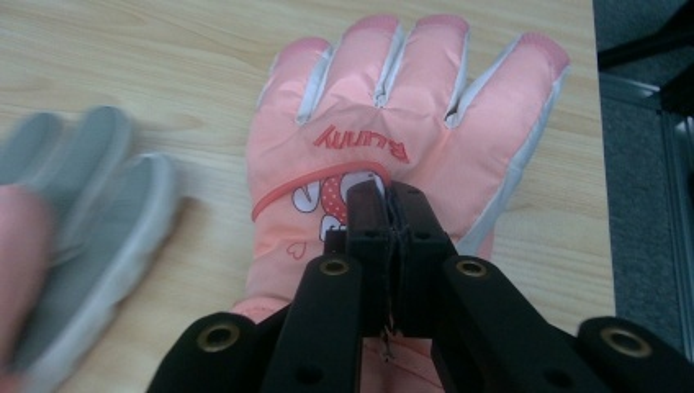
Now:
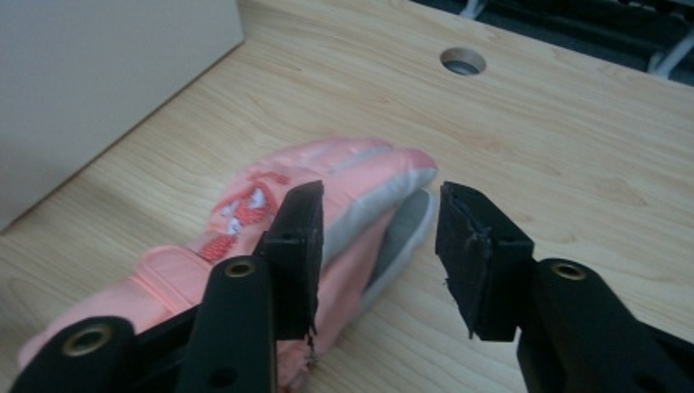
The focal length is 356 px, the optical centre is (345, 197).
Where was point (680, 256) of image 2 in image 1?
[541, 170]
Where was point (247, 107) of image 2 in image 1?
out of view
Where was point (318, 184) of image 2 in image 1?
moved
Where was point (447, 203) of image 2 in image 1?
on the gripper
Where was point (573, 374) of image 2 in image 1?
on the gripper
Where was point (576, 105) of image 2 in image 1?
out of view
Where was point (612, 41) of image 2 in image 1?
out of view
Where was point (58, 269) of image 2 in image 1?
out of view
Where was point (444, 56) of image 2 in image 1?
out of view
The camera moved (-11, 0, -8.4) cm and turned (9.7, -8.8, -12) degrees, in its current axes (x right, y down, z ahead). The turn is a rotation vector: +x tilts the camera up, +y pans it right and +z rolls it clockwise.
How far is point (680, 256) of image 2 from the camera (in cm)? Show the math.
Match in image 1: (541, 170)
Lens distortion: small
Without the rotation = (541, 170) rotated by (-9.7, 8.8, 12) degrees = (617, 283)
Parallax in x = 617 - 680 = -63 px
Pixels from centre = 617 - 345 = 272 px
Depth = (focal length * move right - pixels from centre * move ahead) / parallax = (356 * (-11) - 272 * (-8.4)) / (-63) = (-3916 - (-2284.8)) / (-63) = -1631.2 / (-63) = 25.9 cm
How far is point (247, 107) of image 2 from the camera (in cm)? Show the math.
Match in image 1: out of view, so can't triangulate
Depth ~ 33.1 cm
